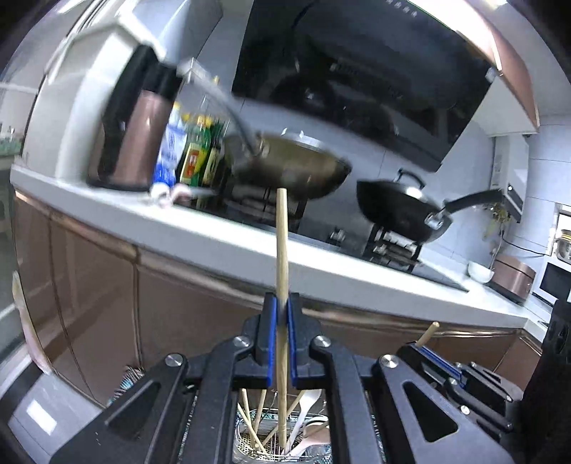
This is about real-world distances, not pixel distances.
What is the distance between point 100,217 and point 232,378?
0.316 m

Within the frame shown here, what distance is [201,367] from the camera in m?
0.065

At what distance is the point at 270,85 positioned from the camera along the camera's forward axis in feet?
2.056

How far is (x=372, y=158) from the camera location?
779 mm

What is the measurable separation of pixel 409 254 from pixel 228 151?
0.549 metres

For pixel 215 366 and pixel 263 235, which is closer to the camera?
pixel 215 366

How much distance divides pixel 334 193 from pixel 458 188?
2.245ft

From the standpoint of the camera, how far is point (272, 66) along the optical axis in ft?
1.846

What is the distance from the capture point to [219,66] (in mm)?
665

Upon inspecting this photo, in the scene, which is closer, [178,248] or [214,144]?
[178,248]

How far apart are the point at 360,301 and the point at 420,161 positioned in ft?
2.538

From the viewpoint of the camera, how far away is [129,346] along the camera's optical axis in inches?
11.96

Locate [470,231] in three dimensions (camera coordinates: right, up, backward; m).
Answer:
(1.033, 0.051, -0.873)

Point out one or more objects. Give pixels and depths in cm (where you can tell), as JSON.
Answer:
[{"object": "white spoon", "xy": [308, 401], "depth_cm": 24.6}, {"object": "basket", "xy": [246, 445]}, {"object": "chopstick", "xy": [282, 257], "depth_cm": 12.0}]

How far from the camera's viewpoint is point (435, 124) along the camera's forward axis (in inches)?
23.13

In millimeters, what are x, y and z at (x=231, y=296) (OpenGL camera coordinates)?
(-68, -74, -276)

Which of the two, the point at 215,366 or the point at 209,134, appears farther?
the point at 209,134

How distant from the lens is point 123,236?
0.805 feet
